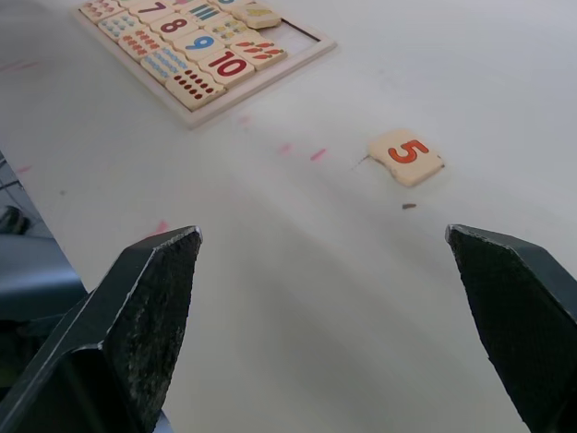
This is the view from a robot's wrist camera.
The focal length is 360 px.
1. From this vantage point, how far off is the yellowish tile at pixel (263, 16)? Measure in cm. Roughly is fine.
Approximately 28 centimeters.
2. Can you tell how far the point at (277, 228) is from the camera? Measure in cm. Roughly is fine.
Somewhere near 17 centimeters.
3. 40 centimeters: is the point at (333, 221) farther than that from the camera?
No
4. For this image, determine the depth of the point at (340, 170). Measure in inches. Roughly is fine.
8 inches from the camera.
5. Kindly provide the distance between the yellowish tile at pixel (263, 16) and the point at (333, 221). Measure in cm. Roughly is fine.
It's about 19 centimeters.
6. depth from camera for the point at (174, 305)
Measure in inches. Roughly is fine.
Around 3 inches.
